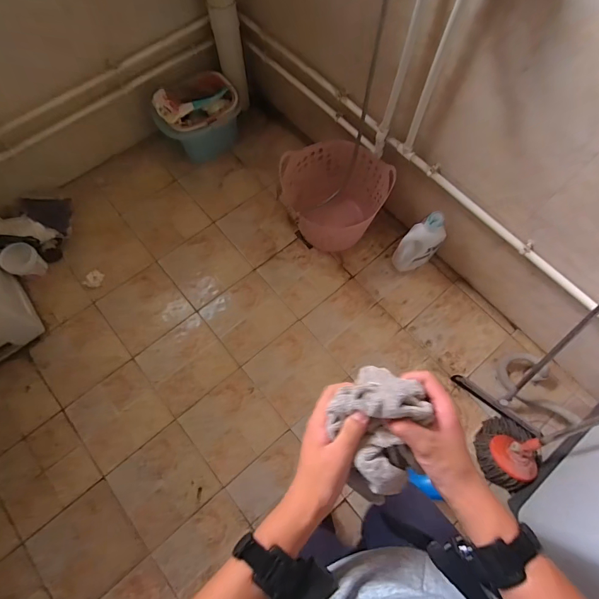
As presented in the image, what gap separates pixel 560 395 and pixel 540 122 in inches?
41.21

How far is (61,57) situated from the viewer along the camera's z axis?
133.1cm

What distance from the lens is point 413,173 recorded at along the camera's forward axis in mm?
1341

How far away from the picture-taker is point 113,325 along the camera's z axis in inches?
57.21

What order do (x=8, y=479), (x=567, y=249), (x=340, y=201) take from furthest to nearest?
(x=340, y=201), (x=8, y=479), (x=567, y=249)

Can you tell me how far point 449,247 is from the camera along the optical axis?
1.472 m

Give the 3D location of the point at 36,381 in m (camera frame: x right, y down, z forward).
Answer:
(-0.993, 0.308, 1.381)

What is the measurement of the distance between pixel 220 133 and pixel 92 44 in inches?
21.74

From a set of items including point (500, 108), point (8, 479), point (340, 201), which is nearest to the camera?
point (500, 108)

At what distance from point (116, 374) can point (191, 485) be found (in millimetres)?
500

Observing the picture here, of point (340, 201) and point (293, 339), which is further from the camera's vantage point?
point (340, 201)

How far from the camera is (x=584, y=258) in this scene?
3.408 feet

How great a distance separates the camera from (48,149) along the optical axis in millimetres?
1494

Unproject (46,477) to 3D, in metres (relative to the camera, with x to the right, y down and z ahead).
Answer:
(-0.864, 0.608, 1.250)

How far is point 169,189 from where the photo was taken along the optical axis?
1655 mm

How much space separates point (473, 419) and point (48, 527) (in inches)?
58.58

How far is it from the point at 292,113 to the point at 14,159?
1.145 meters

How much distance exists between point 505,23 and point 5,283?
5.799 ft

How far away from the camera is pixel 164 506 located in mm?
1224

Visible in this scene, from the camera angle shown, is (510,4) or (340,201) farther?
(340,201)

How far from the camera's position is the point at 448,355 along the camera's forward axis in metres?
1.434

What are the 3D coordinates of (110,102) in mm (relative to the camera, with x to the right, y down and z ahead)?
(-784, -815, 1515)
